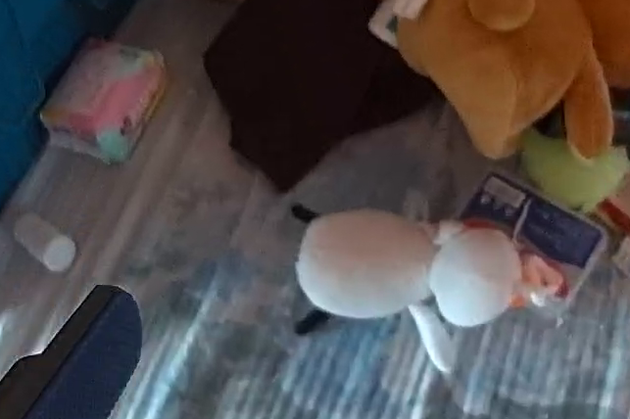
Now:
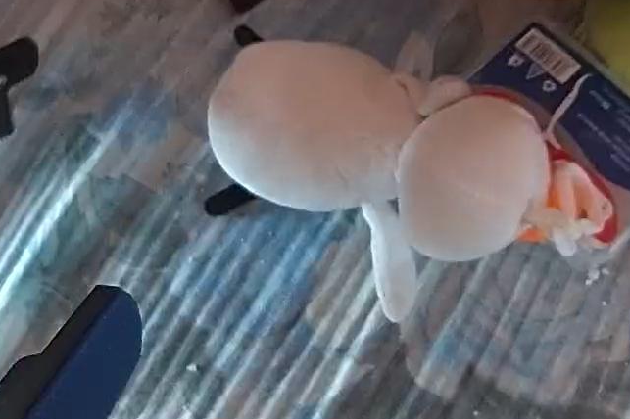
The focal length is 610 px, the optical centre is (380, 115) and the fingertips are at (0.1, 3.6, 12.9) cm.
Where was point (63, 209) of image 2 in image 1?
[188, 350]
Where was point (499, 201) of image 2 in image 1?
[498, 285]
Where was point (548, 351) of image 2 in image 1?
[541, 373]
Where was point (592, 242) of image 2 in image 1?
[554, 299]
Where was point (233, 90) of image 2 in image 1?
[312, 252]
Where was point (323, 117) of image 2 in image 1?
[376, 257]
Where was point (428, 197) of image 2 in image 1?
[455, 291]
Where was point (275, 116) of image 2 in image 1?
[344, 263]
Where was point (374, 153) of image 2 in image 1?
[414, 273]
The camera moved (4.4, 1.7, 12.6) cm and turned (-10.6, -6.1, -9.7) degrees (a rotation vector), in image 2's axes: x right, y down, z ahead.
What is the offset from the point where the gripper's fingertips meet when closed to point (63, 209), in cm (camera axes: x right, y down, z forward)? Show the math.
Same point in image 1: (188, 350)
Lens distortion: significant, but it mostly cancels in the depth
Corrected for the turn = (188, 350) rotated by (10.6, 6.1, 9.7) degrees = (240, 196)
Parallax in x = 240 - 63 = 177 px
Pixels from centre = 240 - 380 = -140 px
Depth = (focal length × move right - pixels from centre × move ahead) / parallax = (610 × 4.4 - (-140) × 12.6) / 177 = (2684 - (-1764)) / 177 = 4448 / 177 = 25.1 cm
Right of the camera ≈ -14.6 cm
Down from the camera ≈ 4.3 cm
From the fingertips = (right, down, depth) - fingertips = (-14.6, 4.3, 25.1) - (0.1, 3.6, 12.9) = (-14.7, 0.7, 12.2) cm
Is that point where the fingertips would close? no
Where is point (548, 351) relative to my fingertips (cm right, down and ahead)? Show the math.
Same point in image 1: (541, 373)
Lens distortion: too large to triangulate
Depth by eye ≈ 20.5 cm
Right of the camera ≈ 6.1 cm
Down from the camera ≈ 8.6 cm
From the fingertips = (right, down, depth) - fingertips = (6.1, 8.6, 20.5) - (0.1, 3.6, 12.9) = (6.0, 5.0, 7.6) cm
Is that point where the fingertips would close? no
